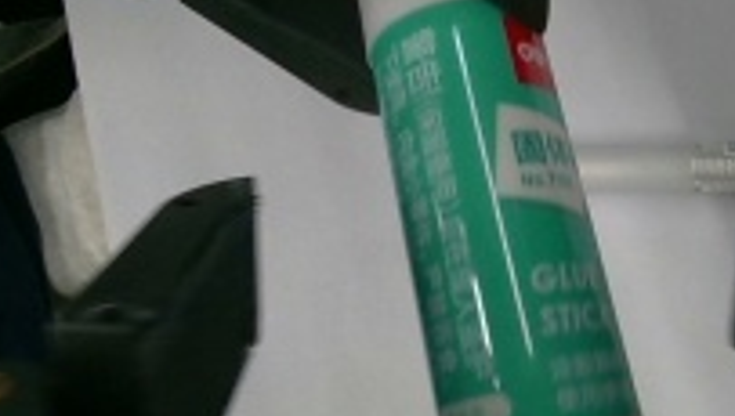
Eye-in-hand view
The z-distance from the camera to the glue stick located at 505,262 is 75 mm.
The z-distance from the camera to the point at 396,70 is 85 mm.
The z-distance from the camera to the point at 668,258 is 186 mm.
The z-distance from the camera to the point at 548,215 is 77 mm.
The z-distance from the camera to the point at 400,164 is 84 mm.
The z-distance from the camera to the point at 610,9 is 198 mm.
